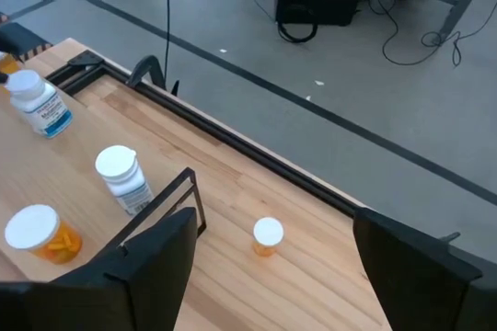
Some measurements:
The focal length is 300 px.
The gripper's remaining advance to be level with the white bottle at (x=117, y=164) is 0.193 meters.
Projected onto the approach axis, the distance from the fingertips to the round white cap at (x=268, y=230) comes to 0.293 meters.
The left/right displacement of the white bottle at (x=117, y=164) relative to the tool tip is 0.148 meters left.
